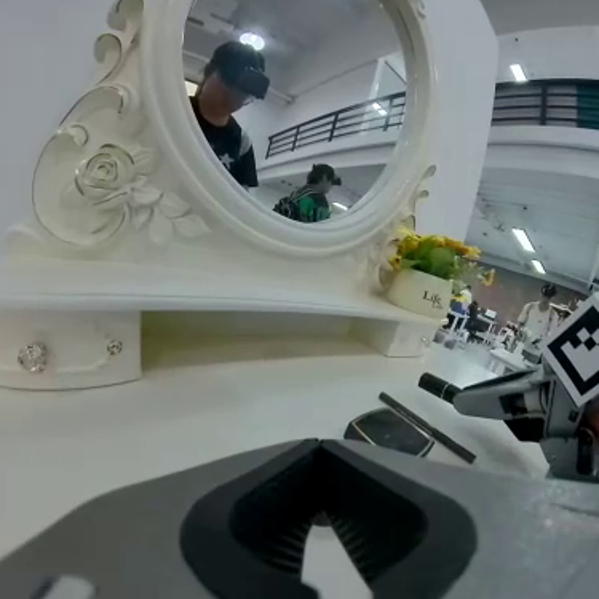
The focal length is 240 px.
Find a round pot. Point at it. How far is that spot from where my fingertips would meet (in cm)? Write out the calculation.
Where the fingertips would meet: at (332, 431), depth ~ 11.0 cm
Round pot: at (414, 291), depth ~ 43.3 cm
Forward = object depth - fingertip depth = 43.3 - 11.0 = 32.3 cm
Right of the fingertips ~ 17.7 cm
Down from the fingertips ~ -10.8 cm
Total distance = sqrt(forward**2 + right**2 + down**2) = sqrt(32.3**2 + 17.7**2 + (-10.8)**2) = 38.4 cm
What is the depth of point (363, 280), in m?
0.476
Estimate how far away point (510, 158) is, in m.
1.811
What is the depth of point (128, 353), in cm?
18.2
